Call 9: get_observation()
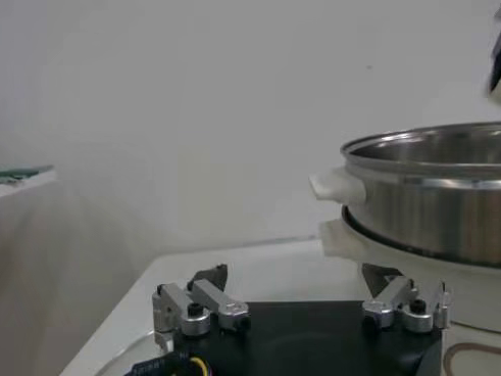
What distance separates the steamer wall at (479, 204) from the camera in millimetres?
213 millimetres
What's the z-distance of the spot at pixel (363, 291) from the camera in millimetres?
482 millimetres
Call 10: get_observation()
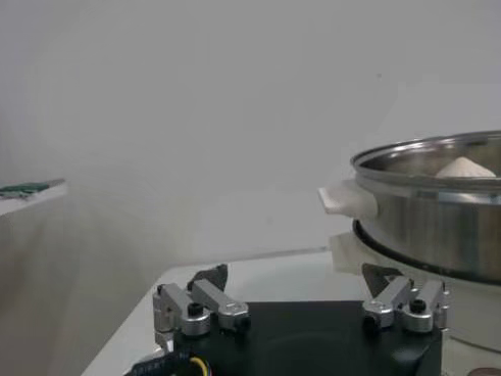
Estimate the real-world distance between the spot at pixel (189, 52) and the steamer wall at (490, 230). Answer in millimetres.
569 millimetres
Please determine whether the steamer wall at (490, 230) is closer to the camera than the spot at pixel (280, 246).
Yes
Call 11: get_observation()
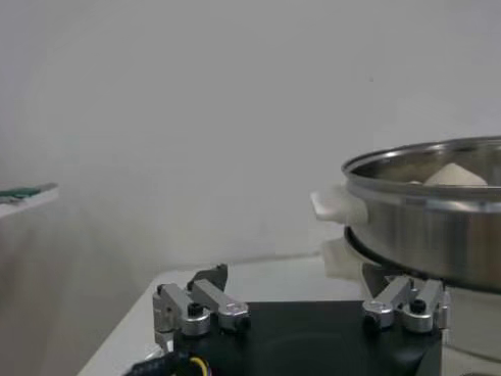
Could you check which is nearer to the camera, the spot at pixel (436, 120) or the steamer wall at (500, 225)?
The steamer wall at (500, 225)
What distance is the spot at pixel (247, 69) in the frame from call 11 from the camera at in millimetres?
617 millimetres
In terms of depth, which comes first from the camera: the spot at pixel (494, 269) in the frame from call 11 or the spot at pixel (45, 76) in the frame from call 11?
The spot at pixel (494, 269) in the frame from call 11
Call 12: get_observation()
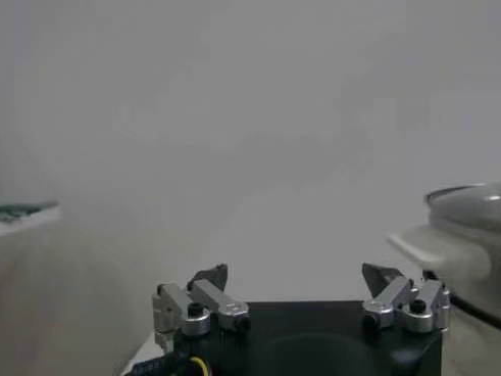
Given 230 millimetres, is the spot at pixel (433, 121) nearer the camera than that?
No
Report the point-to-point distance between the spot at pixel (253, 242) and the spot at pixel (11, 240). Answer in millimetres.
439 millimetres
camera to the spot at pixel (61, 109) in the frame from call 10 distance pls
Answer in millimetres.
682 millimetres
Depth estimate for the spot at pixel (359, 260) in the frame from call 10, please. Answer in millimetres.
310 millimetres
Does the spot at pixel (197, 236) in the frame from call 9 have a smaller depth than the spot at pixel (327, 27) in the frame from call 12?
No
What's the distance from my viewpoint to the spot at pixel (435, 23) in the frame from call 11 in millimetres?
561 millimetres
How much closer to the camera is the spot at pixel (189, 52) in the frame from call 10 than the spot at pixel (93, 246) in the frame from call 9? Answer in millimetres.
122 millimetres
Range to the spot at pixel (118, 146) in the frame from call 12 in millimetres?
602 millimetres
